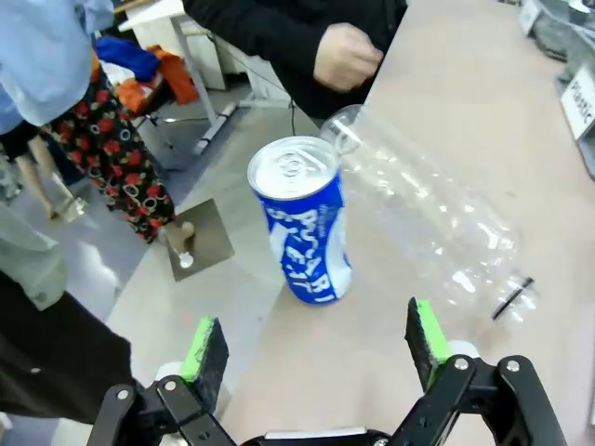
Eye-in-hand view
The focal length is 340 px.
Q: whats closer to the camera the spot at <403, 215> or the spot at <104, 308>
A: The spot at <403, 215>.
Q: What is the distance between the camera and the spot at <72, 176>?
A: Roughly 180 cm.
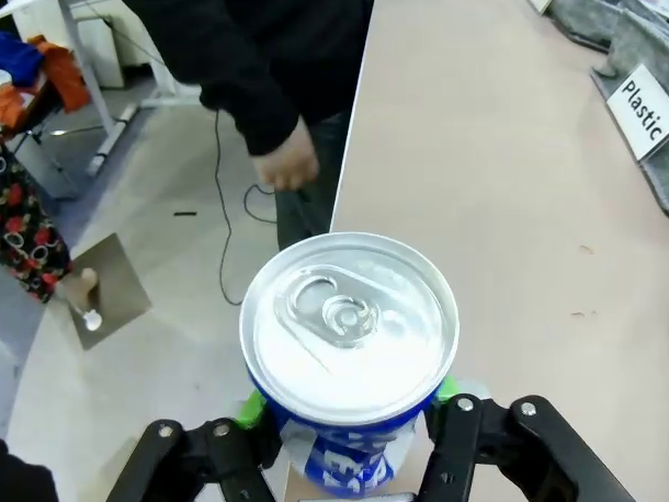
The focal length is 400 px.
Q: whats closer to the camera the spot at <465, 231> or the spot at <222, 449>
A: The spot at <222, 449>.
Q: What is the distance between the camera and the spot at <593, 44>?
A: Roughly 48 cm.
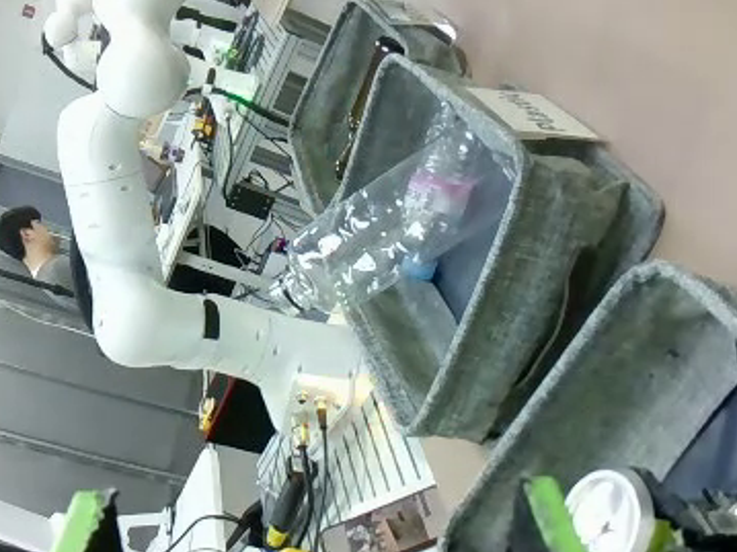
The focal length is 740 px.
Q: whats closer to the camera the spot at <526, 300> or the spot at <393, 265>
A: The spot at <526, 300>.
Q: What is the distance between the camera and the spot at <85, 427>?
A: Roughly 429 cm.
